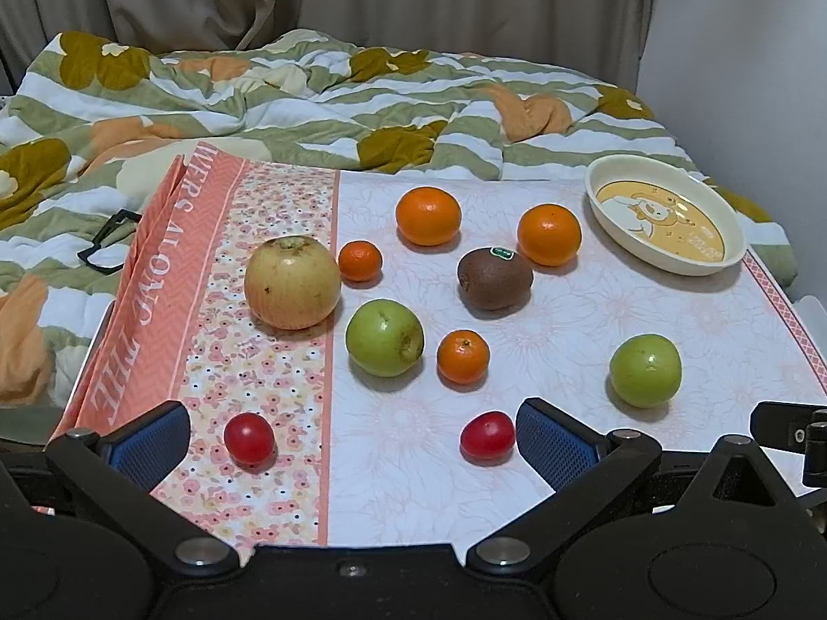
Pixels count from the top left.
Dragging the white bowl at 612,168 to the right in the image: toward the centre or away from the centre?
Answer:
away from the centre
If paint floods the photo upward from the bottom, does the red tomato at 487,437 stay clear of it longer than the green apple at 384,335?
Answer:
no
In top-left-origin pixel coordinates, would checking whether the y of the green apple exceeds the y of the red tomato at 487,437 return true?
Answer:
no
